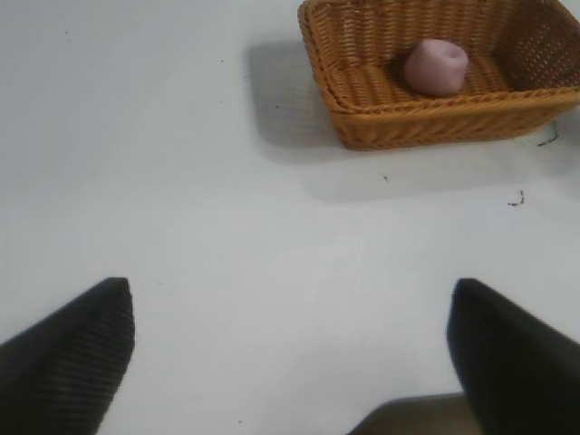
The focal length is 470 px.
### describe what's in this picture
A brown woven basket holding one pinkish rounded object sits on a white surface, with dark blurry gripper parts at the bottom left and right corners.

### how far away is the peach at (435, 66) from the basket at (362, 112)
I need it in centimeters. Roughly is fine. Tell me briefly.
I'd say 14cm.

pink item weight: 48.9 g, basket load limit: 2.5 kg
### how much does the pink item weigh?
48.9 g

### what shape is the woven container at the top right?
It looks rectangular, with sides that flare outward toward the rim.

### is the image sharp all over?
No, it's a bit soft overall and the dark shapes at the bottom corners are clearly blurred.

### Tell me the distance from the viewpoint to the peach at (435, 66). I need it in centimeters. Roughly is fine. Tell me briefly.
Its depth is about 45cm.

